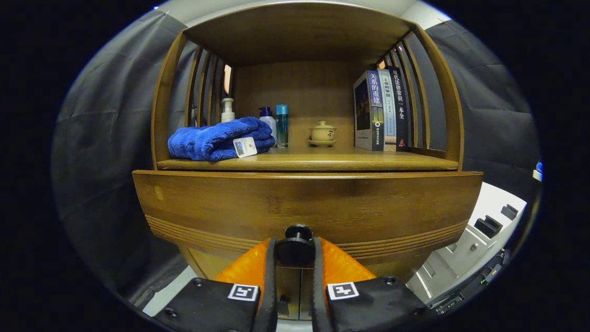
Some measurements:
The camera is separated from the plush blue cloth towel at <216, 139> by 0.225 metres.
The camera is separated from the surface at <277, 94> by 0.572 metres.
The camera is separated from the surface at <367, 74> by 0.359 metres.
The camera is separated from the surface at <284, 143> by 0.528 metres.
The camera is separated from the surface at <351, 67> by 0.517 metres.
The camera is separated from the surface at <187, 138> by 0.236 metres.
